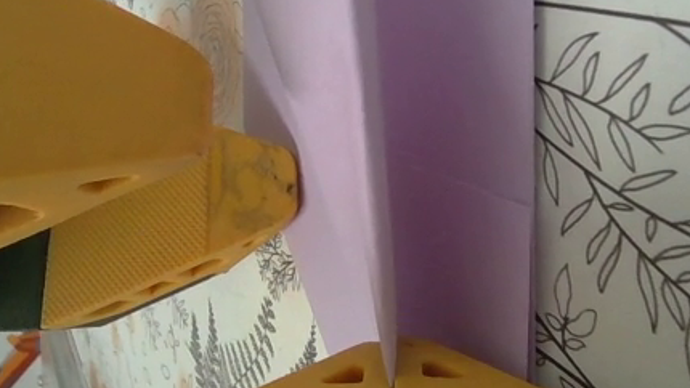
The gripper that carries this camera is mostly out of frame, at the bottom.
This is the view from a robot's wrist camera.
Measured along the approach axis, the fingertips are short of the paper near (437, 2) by 2.7 centimetres.
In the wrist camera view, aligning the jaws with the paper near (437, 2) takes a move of 0.7 centimetres right and 4.9 centimetres up.
